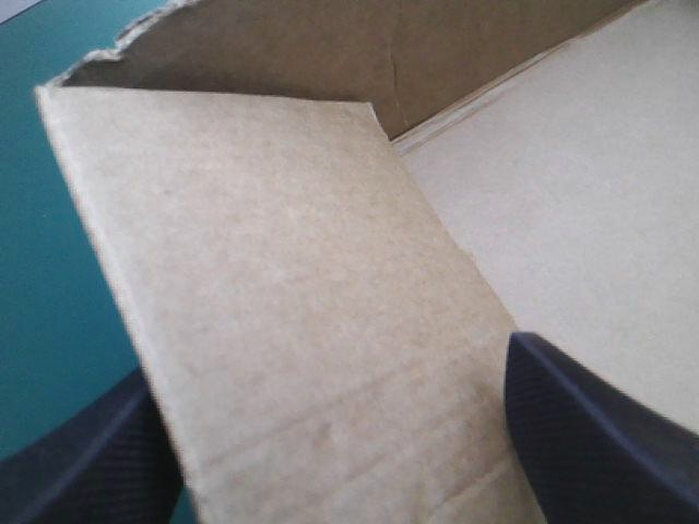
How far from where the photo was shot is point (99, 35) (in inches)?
9.83

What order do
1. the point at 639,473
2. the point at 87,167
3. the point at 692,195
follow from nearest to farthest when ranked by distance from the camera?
1. the point at 639,473
2. the point at 87,167
3. the point at 692,195

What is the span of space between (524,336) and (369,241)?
44 millimetres

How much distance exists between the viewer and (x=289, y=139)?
0.464 ft

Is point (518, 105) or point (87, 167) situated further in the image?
point (518, 105)

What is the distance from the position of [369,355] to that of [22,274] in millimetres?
169

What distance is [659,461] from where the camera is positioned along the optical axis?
70mm

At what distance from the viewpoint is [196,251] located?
4.11 inches

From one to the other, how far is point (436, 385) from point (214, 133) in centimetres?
7.6

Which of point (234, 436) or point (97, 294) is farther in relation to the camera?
point (97, 294)

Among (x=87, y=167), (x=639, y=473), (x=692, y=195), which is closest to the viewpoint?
(x=639, y=473)

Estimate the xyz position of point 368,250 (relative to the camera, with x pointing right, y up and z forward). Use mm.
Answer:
(6, -4, 135)

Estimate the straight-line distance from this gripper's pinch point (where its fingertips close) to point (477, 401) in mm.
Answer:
30

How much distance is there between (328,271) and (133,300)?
44 mm

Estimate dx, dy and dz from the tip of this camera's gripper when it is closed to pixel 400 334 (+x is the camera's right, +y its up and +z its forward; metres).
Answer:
(0.011, 0.009, 0.004)

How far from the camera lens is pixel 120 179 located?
0.104 metres

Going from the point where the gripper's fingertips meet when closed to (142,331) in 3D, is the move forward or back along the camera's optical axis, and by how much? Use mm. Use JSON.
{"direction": "back", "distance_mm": 30}

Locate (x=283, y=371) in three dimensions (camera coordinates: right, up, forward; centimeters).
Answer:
(-1.1, -2.5, 10.1)

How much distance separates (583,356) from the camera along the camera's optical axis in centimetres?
17.2

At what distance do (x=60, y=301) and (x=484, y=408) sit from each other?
16.6cm

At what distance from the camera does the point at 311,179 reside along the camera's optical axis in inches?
5.41

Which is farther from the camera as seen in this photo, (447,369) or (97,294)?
(97,294)

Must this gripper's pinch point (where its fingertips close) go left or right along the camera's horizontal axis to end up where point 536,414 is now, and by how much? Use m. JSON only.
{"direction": "right", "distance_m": 0.034}

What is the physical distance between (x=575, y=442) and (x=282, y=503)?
1.90 inches

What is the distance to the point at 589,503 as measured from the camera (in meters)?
0.084

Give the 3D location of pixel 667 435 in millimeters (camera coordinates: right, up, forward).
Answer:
(45, -28, 77)

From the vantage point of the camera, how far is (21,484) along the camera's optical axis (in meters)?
0.068
